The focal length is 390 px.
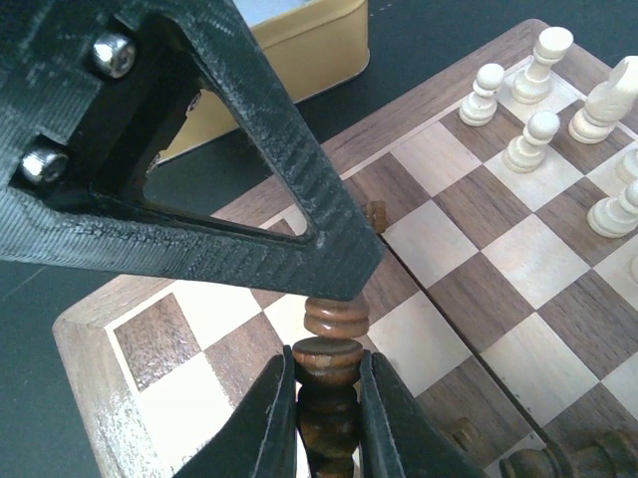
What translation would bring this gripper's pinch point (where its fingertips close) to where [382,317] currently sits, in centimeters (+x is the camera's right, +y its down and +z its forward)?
(2.4, -0.3, 5.9)

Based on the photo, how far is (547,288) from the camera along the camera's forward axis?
151 millimetres

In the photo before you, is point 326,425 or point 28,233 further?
point 326,425

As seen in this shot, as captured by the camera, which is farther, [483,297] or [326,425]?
[483,297]

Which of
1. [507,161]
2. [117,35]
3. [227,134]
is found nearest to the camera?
[117,35]

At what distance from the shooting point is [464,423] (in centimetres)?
13.0

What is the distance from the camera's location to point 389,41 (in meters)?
0.243

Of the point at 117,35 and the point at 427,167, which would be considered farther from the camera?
the point at 427,167

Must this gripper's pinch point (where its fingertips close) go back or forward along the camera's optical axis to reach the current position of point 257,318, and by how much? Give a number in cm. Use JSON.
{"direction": "forward", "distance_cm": 6.6}

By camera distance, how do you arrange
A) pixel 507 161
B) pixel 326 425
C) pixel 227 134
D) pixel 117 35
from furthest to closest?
pixel 227 134
pixel 507 161
pixel 326 425
pixel 117 35

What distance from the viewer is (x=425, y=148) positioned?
18.2 centimetres

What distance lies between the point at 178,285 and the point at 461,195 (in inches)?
5.12

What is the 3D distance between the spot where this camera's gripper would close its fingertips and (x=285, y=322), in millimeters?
66

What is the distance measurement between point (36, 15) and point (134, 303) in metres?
0.138

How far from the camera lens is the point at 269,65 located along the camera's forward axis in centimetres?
7.0

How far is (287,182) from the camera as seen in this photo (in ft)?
0.250

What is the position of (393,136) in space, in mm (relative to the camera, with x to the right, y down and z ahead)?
(37, -49, 186)

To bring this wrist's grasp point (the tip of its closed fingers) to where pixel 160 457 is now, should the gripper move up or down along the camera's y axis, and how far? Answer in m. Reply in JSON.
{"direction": "down", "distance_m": 0.049}

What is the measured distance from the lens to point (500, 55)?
0.198 m

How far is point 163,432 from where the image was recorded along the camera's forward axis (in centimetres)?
15.0

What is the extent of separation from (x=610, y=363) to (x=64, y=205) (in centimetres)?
17.3

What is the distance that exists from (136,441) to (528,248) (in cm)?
17.4

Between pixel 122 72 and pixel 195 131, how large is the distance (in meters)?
0.163

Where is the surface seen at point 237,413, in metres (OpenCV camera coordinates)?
(-0.013, 0.029, 0.064)

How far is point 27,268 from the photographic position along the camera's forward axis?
0.214 meters

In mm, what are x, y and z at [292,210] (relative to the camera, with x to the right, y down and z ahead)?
(-10, -13, 178)

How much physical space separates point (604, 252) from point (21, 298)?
0.280 meters
